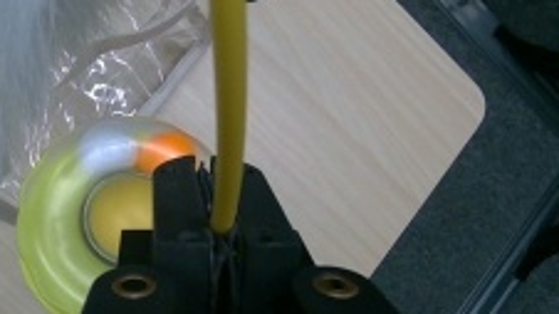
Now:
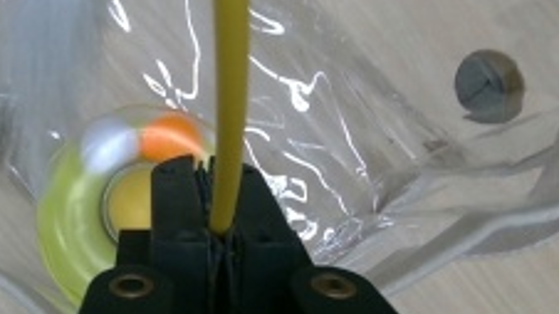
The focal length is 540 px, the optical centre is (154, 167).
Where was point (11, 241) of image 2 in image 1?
out of view
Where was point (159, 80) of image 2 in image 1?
out of view
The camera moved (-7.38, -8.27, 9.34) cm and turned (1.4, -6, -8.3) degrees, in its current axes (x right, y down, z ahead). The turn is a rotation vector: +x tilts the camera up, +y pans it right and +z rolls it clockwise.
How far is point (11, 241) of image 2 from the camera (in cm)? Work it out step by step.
Same point in image 1: out of view, so can't triangulate
Depth by eye ≈ 30.7 cm
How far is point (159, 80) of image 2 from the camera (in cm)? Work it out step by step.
Same point in image 1: out of view, so can't triangulate
Depth by eye ≈ 32.1 cm
